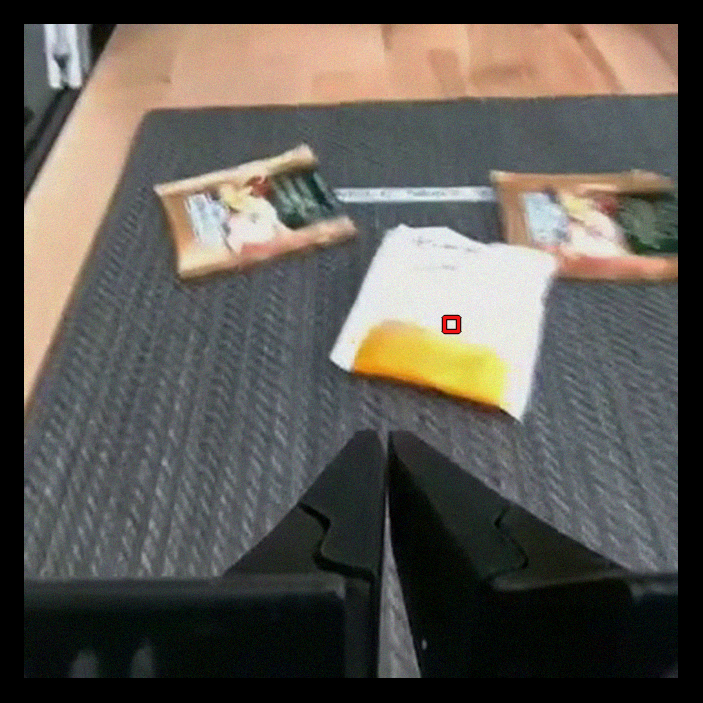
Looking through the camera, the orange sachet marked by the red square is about 8.5 inches away.
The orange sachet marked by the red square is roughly 2.7 inches across.
